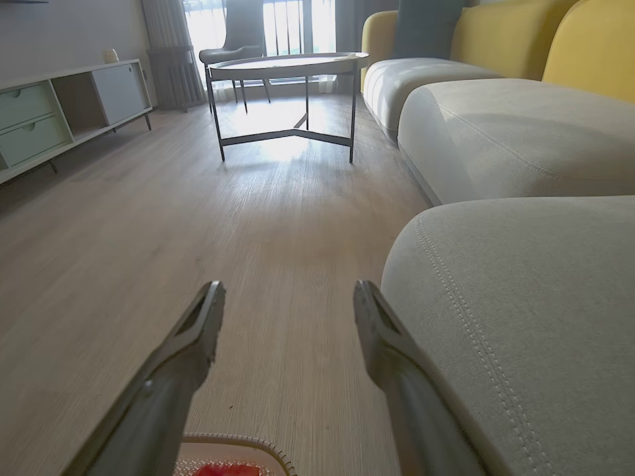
For my depth test, please say which of the surface at (405, 378) and the surface at (562, 118) is the farther object.
=> the surface at (562, 118)
If I'm looking through this camera, how far away is the surface at (96, 398)?
=> 23.3 inches
I want to know how far the surface at (464, 361) is from the camera.
=> 12.0 inches
How far is the surface at (562, 118) located from the surface at (464, 361)?
=> 27.4 inches
At what distance from the camera does the surface at (499, 242) appear?
=> 15.3 inches
